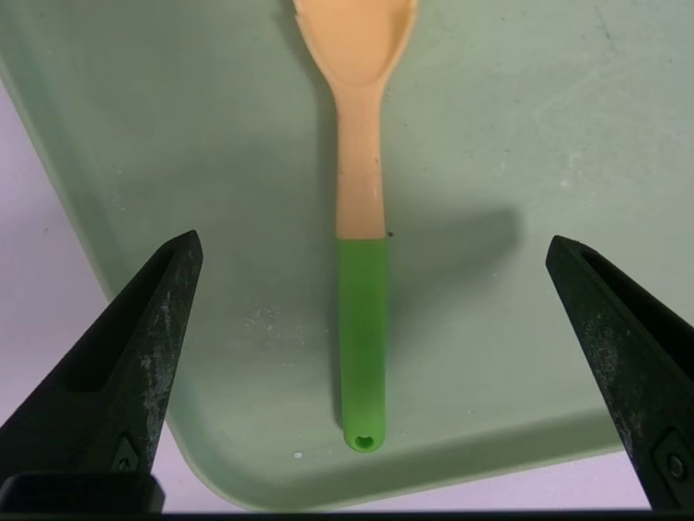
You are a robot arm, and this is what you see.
- sensor-to-fork seen at (361, 325) distance: 14.0 cm.
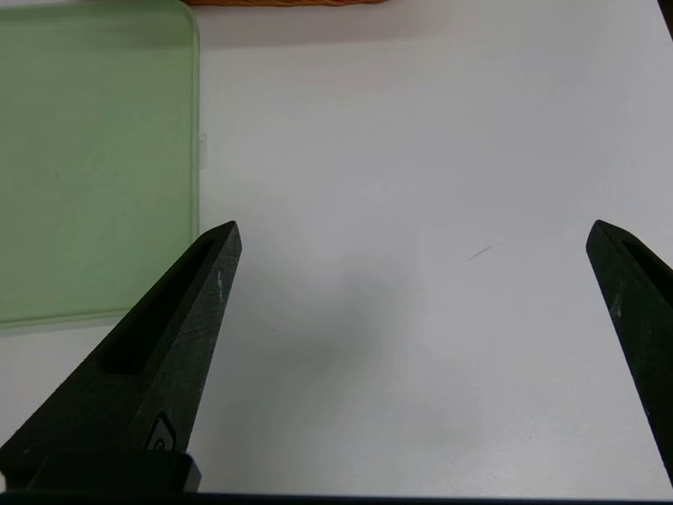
- sensor-to-tray seen at (61, 175) distance: 35.5 cm.
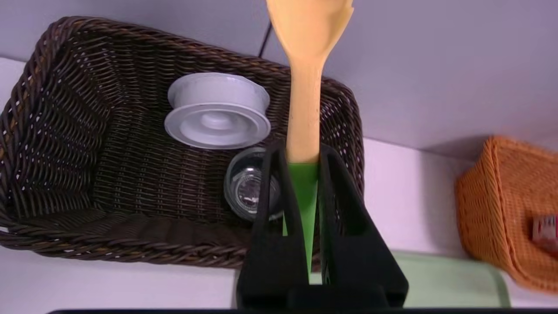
- sensor-to-dark basket seen at (56, 131) distance: 24.3 cm.
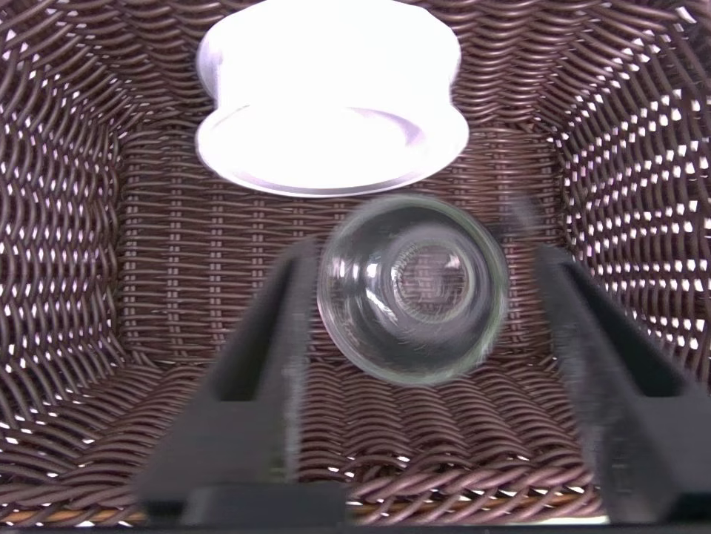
- sensor-to-white container seen at (331, 141) distance: 19.8 cm.
